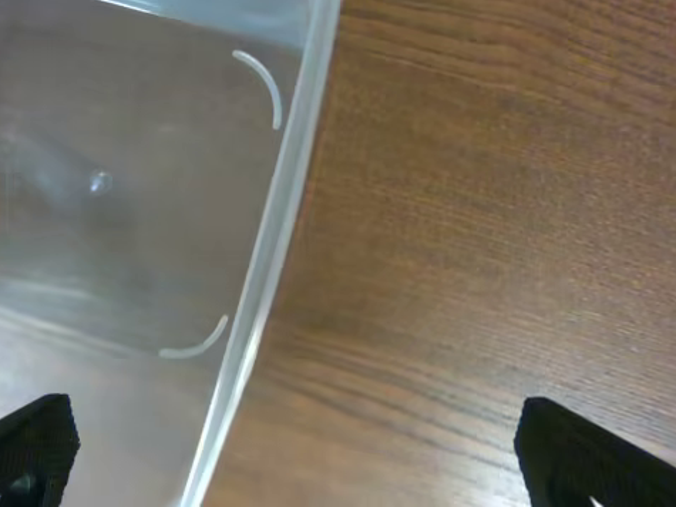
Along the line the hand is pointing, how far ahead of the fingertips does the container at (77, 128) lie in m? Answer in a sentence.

Along the gripper's pointing direction, the container lies ahead of the fingertips by 0.149 m.

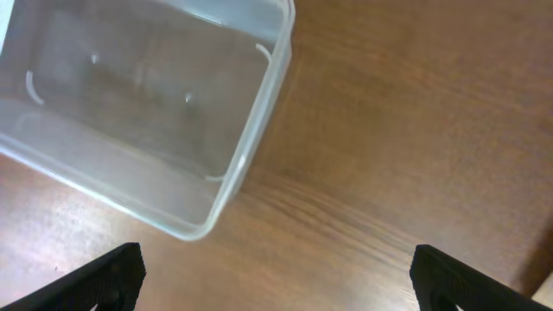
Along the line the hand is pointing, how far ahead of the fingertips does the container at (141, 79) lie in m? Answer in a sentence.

Along the gripper's pointing direction, the container lies ahead of the fingertips by 0.237 m.

